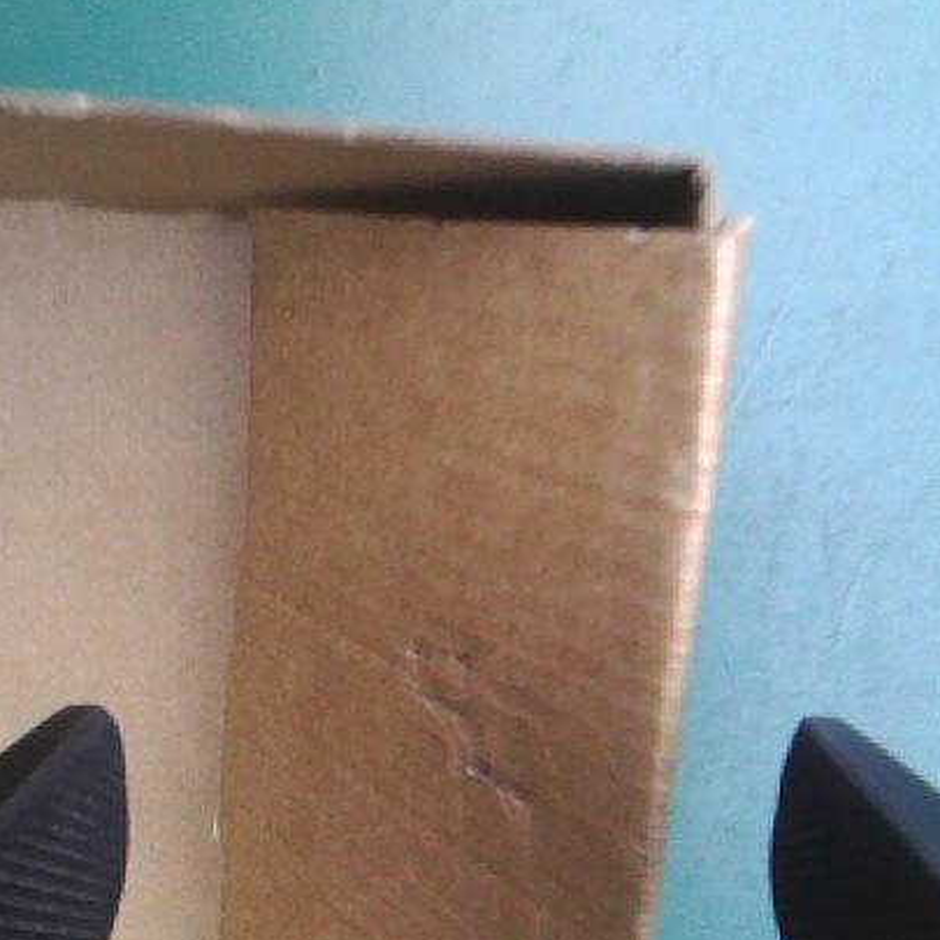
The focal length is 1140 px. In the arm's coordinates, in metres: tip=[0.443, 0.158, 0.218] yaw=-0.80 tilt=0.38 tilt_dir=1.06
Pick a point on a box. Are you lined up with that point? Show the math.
Box: pixel (10, 435)
Where the gripper would land: (510, 638)
Gap right in the picture ≈ -0.110 m
Gap up in the picture ≈ 0.043 m
Picture right, in the arm's axes = (cos(yaw), sin(yaw)) = (cos(-0.80), sin(-0.80)) = (0.697, -0.717)
Picture up, in the arm's axes = (-sin(yaw), cos(yaw)) = (0.717, 0.697)
Move = gap right × picture right + gap up × picture up = -0.110 × (0.697, -0.717) + 0.043 × (0.717, 0.697) = (-0.046, 0.109) m
New position = tip + move = (0.443, 0.158) + (-0.046, 0.109) = (0.397, 0.267) m
Length of the move = √((-0.046)² + 0.109²) = 0.118 m
Lined up (within 0.02 m)? 0.118 ≥ 0.02, so no
